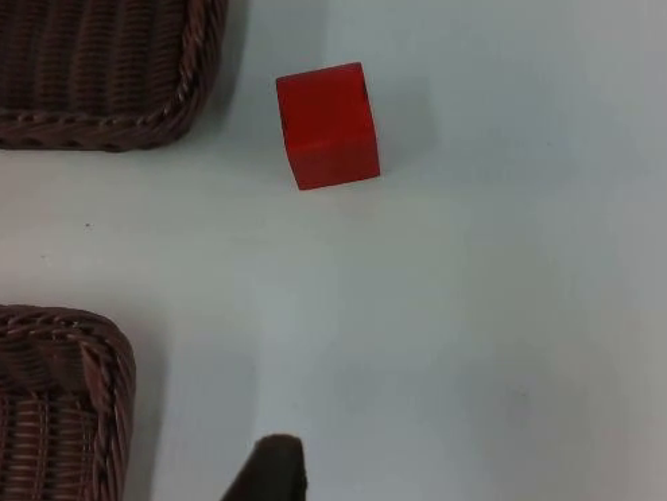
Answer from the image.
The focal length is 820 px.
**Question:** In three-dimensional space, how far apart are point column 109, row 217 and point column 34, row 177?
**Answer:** 2.3 inches

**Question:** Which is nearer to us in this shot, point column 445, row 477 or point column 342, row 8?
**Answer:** point column 445, row 477

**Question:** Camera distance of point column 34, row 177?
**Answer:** 20.2 inches

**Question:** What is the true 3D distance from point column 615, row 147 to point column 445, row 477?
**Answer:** 8.3 inches

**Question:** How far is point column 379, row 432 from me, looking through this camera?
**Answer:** 16.8 inches

